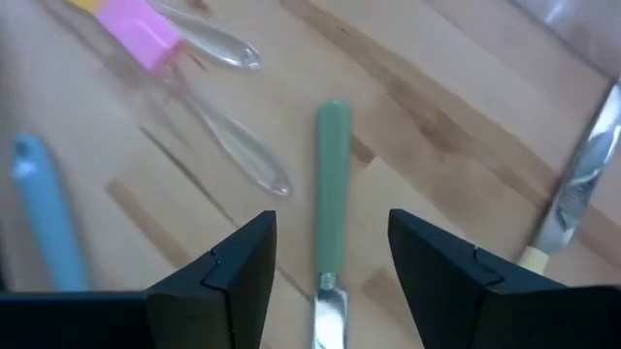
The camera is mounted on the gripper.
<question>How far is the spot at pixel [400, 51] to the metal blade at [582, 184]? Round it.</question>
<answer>0.12m</answer>
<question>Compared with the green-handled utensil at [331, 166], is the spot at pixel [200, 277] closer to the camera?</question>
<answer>Yep</answer>
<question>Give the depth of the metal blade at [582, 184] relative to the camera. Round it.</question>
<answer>0.17m</answer>
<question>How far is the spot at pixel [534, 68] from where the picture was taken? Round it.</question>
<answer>0.18m</answer>
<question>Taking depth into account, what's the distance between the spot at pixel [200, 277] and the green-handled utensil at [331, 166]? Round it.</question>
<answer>0.13m</answer>
